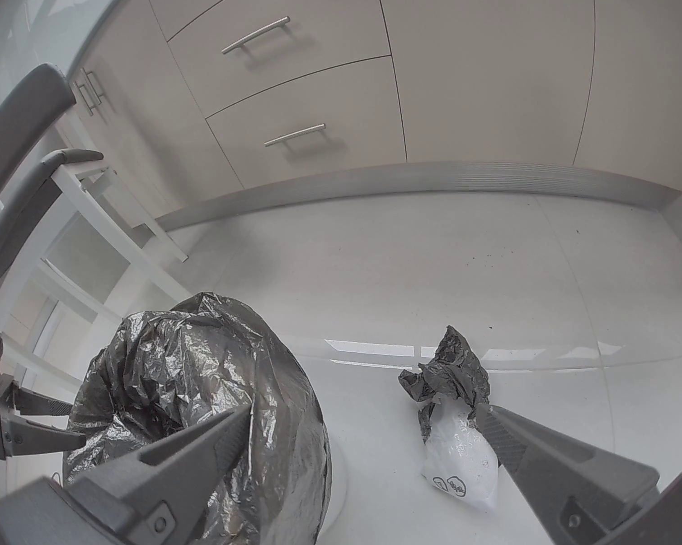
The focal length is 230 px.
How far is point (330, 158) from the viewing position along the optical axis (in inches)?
20.71

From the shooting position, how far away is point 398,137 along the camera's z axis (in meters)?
0.448

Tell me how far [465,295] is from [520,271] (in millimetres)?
125

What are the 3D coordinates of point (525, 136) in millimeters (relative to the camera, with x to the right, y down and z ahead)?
(360, -284, 351)

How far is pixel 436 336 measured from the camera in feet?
1.094

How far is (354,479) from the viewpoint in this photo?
235 millimetres

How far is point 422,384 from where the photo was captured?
0.226 metres

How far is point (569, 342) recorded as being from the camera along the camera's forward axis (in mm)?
252

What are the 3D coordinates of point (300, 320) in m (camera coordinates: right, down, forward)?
(-0.076, 0.088, 0.429)

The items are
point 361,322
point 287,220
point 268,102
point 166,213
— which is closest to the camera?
point 361,322

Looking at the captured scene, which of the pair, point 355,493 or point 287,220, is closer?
point 355,493

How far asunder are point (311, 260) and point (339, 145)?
0.876 feet

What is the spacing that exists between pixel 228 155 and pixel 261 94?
0.198 meters

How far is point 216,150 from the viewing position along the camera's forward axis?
0.560 m

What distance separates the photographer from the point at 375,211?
23.04 inches

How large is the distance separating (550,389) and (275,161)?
717 mm

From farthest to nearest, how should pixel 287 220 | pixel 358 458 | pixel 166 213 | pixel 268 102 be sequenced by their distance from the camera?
pixel 166 213
pixel 287 220
pixel 268 102
pixel 358 458

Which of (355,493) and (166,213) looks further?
(166,213)

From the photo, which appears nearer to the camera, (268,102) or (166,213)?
(268,102)

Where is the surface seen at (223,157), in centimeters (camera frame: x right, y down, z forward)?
(-31.9, -31.4, 57.3)

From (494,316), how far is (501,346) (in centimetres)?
5.2

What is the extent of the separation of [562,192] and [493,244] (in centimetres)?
31.3

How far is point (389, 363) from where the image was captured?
0.328 m
